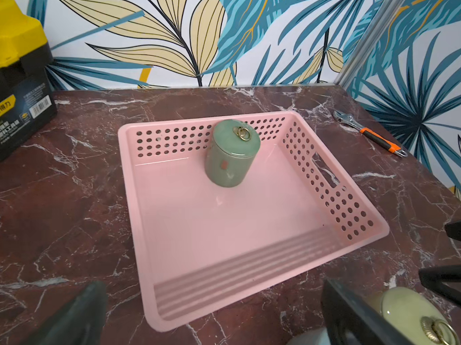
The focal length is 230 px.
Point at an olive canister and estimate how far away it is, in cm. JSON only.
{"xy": [232, 151], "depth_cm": 34.5}
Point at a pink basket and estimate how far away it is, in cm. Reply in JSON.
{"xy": [221, 243], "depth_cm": 34.3}
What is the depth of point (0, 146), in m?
0.337
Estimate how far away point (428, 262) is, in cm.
40.4
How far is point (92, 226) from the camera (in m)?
0.321
